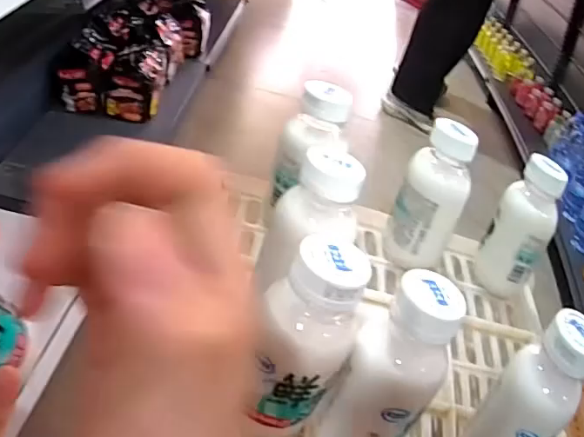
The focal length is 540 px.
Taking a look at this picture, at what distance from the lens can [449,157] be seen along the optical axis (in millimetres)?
432

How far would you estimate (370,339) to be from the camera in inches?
11.48

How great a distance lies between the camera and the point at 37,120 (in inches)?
50.20

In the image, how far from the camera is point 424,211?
43.5 centimetres

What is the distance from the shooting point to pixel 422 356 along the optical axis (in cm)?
28.6

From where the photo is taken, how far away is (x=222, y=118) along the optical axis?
3393mm

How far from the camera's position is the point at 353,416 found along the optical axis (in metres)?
0.292
